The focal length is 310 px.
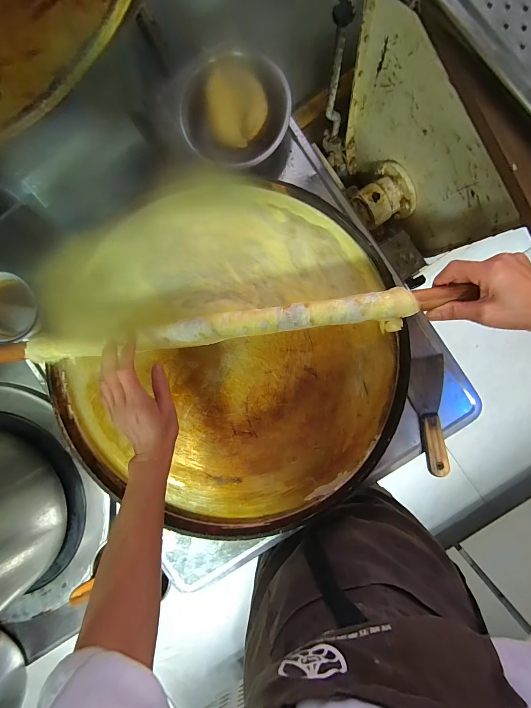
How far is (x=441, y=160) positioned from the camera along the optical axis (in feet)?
1.640

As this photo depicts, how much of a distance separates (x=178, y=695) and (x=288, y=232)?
6.124 ft

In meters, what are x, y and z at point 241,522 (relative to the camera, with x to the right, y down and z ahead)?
(-0.039, 0.266, 0.489)

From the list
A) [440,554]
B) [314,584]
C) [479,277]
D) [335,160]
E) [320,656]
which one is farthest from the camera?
[335,160]

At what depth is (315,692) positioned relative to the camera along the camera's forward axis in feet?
0.678

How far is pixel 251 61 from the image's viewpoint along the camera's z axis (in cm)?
44.1

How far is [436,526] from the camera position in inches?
52.00

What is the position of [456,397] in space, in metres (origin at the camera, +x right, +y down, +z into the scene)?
(0.303, 0.070, 0.493)

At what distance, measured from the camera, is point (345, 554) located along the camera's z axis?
43.2 centimetres

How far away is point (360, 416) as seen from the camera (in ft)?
1.538

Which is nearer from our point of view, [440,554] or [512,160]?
[512,160]

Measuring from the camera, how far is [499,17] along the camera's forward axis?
0.327m

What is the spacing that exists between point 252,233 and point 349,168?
1.444 ft

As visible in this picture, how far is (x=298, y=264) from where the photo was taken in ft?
1.529

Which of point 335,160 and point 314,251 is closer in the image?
point 314,251

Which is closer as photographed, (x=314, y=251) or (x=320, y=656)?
(x=320, y=656)

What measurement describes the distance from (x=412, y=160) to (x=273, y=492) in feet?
2.057

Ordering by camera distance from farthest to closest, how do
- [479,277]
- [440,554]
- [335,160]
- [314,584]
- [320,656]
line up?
[335,160]
[440,554]
[314,584]
[479,277]
[320,656]

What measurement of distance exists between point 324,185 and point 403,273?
0.269 meters

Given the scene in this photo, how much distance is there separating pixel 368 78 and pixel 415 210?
0.798 ft

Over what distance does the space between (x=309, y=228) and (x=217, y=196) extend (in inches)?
6.00

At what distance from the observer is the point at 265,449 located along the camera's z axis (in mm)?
482

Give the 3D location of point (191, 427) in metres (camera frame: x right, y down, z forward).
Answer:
(-0.117, 0.116, 0.487)
